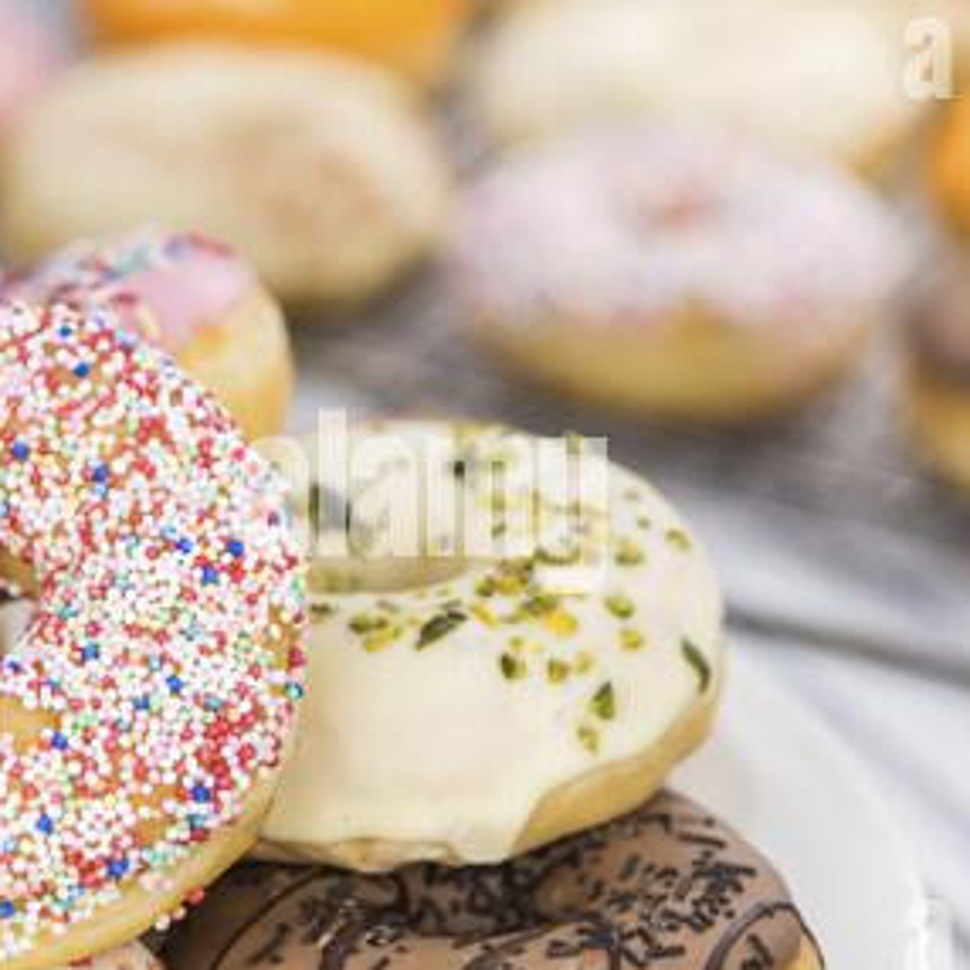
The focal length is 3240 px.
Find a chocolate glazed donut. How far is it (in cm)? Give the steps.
Location: (510, 934)
Edge pixels: (164, 954), (802, 920)
Size in pixels = sqrt((802 - 164)**2 + (954 - 920)**2) = 639 px
Real size ~ 7.6 cm
Depth = focal length * real size / size in pixels = 3240 * 7.6 / 639 = 38.5 cm
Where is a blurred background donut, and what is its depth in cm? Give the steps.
Location: (232, 164)
Edge pixels: (8, 147), (445, 184)
Size in pixels = sqrt((445 - 8)**2 + (184 - 147)**2) = 439 px
Real size ~ 8.9 cm
Depth = focal length * real size / size in pixels = 3240 * 8.9 / 439 = 65.7 cm
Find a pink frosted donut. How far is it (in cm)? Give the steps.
Location: (676, 269)
Edge pixels: (456, 252), (897, 286)
Size in pixels = sqrt((897 - 456)**2 + (286 - 252)**2) = 442 px
Real size ~ 8.5 cm
Depth = focal length * real size / size in pixels = 3240 * 8.5 / 442 = 62.3 cm
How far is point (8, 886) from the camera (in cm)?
36.2
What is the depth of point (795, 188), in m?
0.641
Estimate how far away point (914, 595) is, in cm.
58.1
